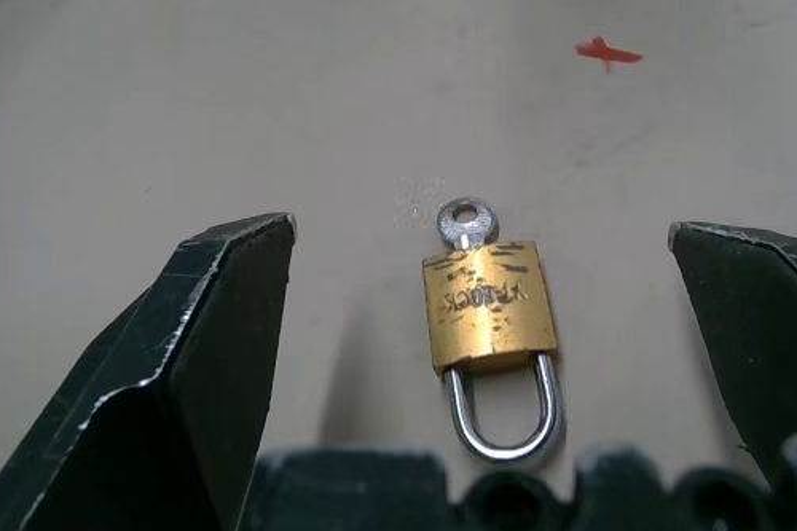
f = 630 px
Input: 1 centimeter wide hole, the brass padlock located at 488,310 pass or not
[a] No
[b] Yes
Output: a
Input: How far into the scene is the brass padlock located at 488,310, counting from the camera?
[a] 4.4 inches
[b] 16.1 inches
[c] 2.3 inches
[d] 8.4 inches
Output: a
